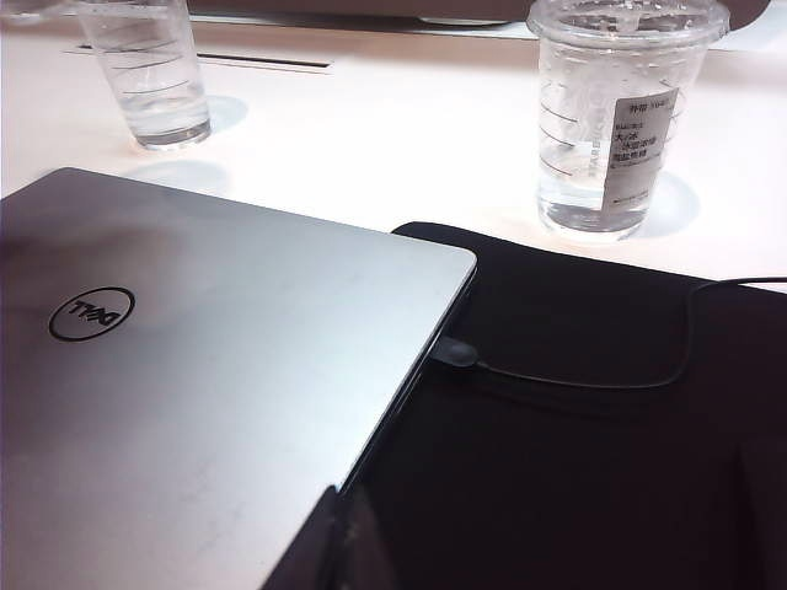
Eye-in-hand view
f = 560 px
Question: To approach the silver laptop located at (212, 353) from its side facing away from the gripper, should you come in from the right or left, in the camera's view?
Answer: left

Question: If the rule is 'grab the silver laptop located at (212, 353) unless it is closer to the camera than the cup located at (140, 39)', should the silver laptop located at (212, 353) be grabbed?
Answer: no

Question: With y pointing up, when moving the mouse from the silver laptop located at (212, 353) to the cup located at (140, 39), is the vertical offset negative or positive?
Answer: positive

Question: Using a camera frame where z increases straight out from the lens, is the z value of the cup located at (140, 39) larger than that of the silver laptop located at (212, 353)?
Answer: yes

